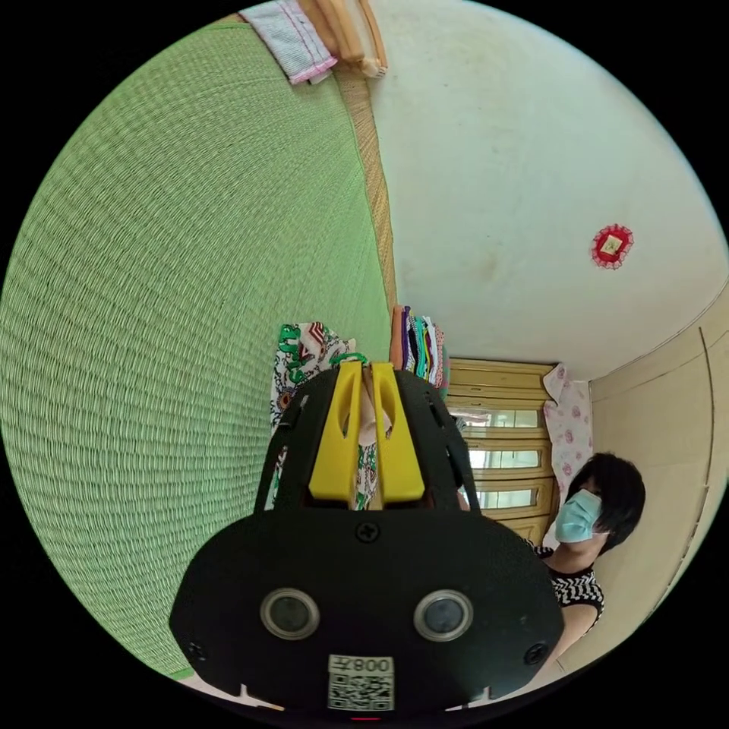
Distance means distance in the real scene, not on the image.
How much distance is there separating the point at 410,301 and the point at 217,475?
65.22 inches

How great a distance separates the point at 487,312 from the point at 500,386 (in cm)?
111.5

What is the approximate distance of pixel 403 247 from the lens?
112.3cm

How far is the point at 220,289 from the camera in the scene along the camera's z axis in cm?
14.9

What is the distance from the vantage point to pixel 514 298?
1326 millimetres

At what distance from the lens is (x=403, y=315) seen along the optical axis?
140.1 centimetres

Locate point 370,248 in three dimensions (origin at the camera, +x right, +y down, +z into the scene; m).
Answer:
(0.010, -0.394, 0.640)

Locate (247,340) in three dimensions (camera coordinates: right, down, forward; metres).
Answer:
(-0.118, -0.028, 0.192)

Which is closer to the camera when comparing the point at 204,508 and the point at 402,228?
the point at 204,508

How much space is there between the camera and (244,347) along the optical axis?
0.614 ft

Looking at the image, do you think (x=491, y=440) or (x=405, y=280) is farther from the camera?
(x=491, y=440)

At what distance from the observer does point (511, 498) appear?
1859 millimetres

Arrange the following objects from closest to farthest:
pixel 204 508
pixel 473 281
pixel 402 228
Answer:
pixel 204 508
pixel 402 228
pixel 473 281

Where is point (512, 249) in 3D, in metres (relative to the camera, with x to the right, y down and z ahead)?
(0.827, -0.678, 0.936)

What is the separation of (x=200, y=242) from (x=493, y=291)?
5.398 feet

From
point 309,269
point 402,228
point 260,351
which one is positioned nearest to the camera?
point 260,351

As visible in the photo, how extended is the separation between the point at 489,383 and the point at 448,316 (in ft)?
3.693

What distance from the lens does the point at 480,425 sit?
7.250 ft

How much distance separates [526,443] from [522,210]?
7.756 feet

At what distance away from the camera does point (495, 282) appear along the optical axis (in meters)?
1.229

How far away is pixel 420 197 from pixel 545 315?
1.429 metres

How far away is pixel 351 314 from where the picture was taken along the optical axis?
0.534m

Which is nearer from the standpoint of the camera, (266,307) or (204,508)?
(204,508)
